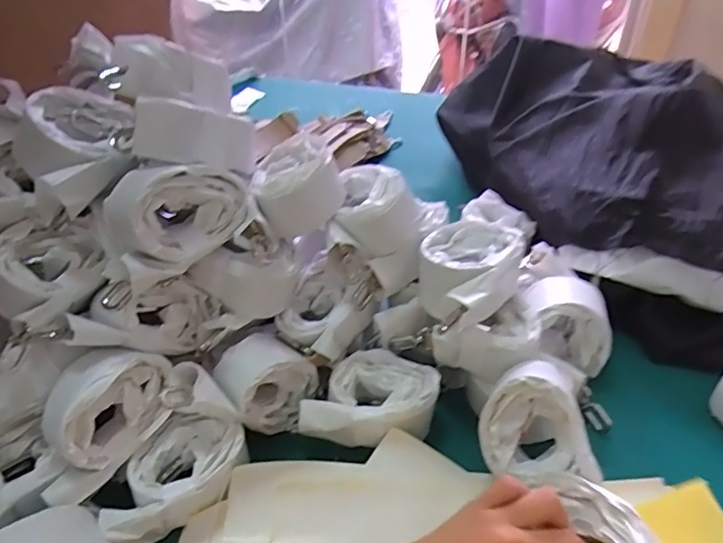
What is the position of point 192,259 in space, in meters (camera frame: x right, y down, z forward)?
(-0.129, -0.009, 0.410)

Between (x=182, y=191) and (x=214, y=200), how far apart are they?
0.081ft

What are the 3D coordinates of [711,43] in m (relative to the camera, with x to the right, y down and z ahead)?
(1.213, -0.790, 1.865)

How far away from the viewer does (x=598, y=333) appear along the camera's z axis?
49.3 centimetres

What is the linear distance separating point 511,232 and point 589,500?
0.226m

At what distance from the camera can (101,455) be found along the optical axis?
15.27 inches

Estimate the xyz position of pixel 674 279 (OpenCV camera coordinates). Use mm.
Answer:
(313, 8, 539)

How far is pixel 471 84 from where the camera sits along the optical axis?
849 mm

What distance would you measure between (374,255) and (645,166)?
0.365m

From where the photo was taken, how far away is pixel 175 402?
1.317 feet

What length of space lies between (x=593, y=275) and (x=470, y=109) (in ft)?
1.286

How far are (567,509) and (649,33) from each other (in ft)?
6.943

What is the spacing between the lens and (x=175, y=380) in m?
0.417

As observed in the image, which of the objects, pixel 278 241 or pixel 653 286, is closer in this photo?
pixel 278 241

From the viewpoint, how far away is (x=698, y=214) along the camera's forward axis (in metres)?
0.560

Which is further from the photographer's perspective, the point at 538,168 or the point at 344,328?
the point at 538,168

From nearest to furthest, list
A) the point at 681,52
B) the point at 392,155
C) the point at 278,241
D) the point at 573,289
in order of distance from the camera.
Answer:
the point at 278,241
the point at 573,289
the point at 392,155
the point at 681,52

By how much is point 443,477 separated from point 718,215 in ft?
1.304

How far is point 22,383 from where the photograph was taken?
40.2 cm

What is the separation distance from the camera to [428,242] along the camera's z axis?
0.475 m

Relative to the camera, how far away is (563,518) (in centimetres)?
34.7

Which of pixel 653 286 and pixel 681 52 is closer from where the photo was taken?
pixel 653 286

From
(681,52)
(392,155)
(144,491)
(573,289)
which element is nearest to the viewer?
(144,491)
